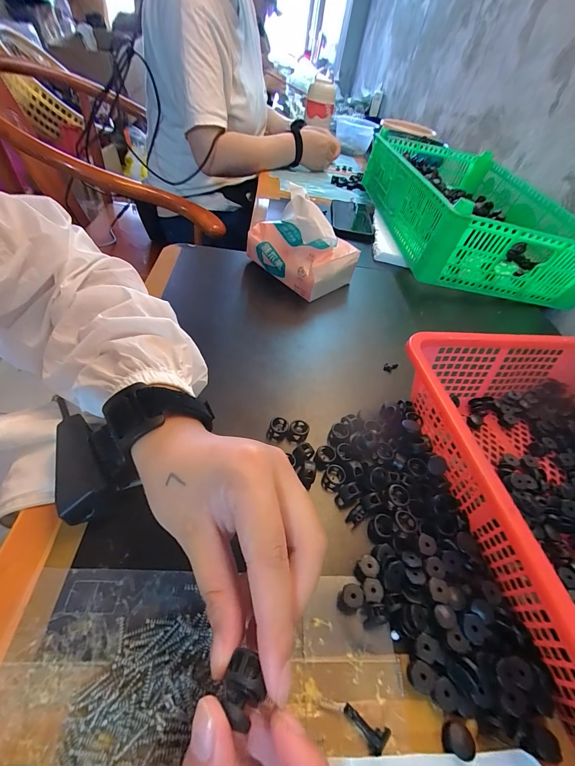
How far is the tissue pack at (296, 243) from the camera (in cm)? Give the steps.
Endpoints: (256, 197), (339, 288)
True size ≈ 17.0 cm
Size in pixels = sqrt((339 - 256)^2 + (288 - 197)^2) = 123 px
Focal length ≈ 310 px
Distance from the camera = focal length * true size / size in pixels = 310 * 17.0 / 123 = 42.8 cm
